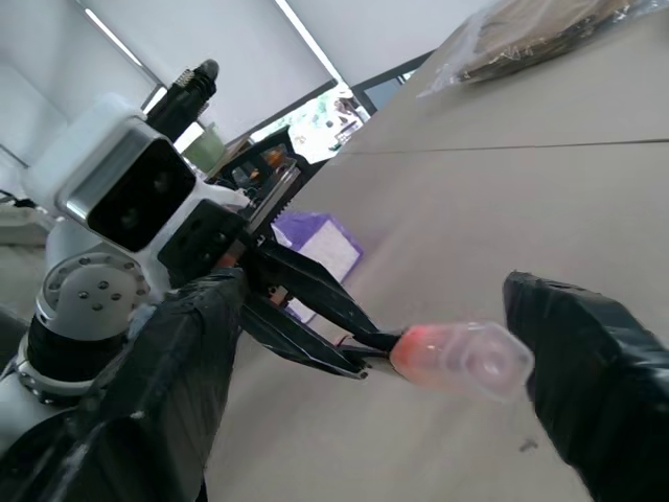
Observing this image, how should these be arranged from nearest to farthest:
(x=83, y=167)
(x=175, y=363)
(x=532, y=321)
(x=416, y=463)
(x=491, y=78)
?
(x=175, y=363)
(x=532, y=321)
(x=83, y=167)
(x=416, y=463)
(x=491, y=78)

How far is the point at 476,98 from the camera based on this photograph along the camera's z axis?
466 mm

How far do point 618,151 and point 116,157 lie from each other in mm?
280

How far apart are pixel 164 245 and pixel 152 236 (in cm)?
1.5

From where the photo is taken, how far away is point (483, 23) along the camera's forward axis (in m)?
0.501

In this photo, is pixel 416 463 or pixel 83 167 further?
pixel 416 463

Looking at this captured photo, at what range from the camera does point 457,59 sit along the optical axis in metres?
0.507

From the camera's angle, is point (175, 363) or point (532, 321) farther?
point (532, 321)

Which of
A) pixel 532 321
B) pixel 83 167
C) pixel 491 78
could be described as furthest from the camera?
pixel 491 78

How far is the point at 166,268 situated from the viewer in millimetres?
171

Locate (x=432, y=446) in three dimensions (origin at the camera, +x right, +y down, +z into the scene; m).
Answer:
(0.047, 0.089, 0.189)

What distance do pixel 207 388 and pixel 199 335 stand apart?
1.0 cm

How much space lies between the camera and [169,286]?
17.2 cm

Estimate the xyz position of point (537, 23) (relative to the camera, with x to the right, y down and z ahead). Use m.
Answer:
(0.209, -0.231, 0.411)

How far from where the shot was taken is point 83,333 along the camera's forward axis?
235 millimetres

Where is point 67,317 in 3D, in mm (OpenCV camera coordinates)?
(-147, 36, 229)

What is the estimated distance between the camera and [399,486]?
0.608 ft

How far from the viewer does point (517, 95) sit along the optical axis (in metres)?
0.406

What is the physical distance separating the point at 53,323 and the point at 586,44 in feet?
1.604

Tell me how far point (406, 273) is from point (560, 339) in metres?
0.236

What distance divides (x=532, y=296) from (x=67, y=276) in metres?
0.229

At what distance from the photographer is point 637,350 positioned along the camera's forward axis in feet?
0.203

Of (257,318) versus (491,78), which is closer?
(257,318)
